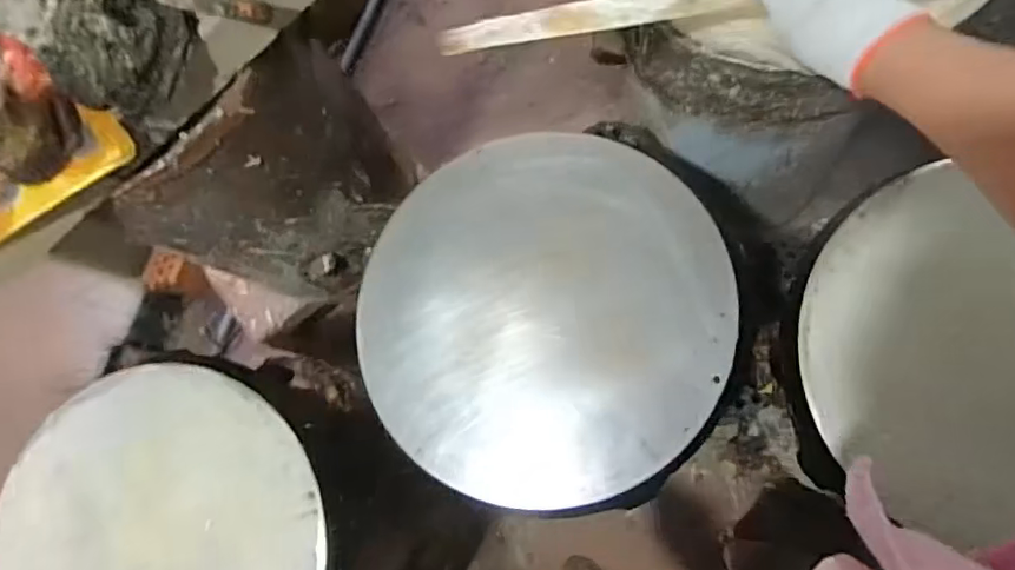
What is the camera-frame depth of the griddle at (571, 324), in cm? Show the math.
Opposite edges: (355, 324), (741, 324)
True size across the line of sight ≈ 39.5 cm
Apparent size = 741 − 355 = 386 px
Focal length ≈ 660 px
Depth = focal length × true size ÷ apparent size = 660 × 39.5 ÷ 386 = 67.5 cm
